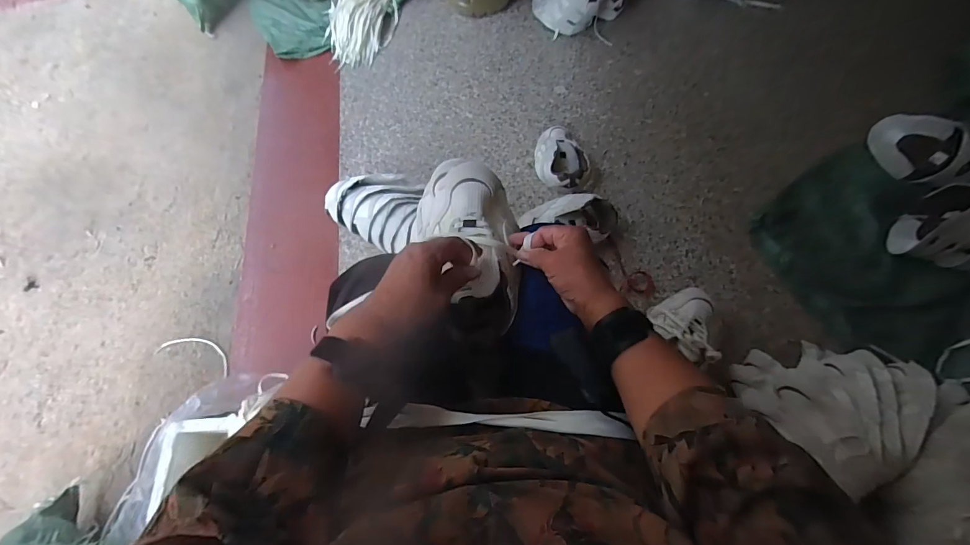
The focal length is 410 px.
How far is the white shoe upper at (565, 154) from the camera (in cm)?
105.7
